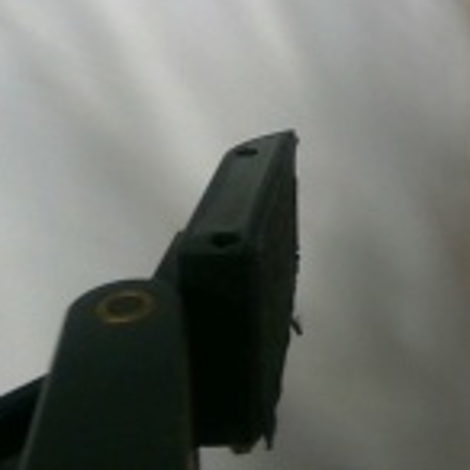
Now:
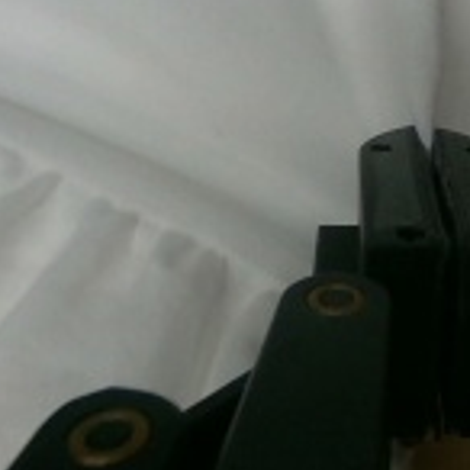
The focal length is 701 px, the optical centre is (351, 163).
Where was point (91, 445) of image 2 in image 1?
on the gripper
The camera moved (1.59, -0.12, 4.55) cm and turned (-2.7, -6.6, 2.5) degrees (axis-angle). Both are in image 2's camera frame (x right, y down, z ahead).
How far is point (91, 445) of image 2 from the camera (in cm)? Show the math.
In image 1: it moves with the camera, so can't triangulate
Estimated depth ≈ 5.8 cm
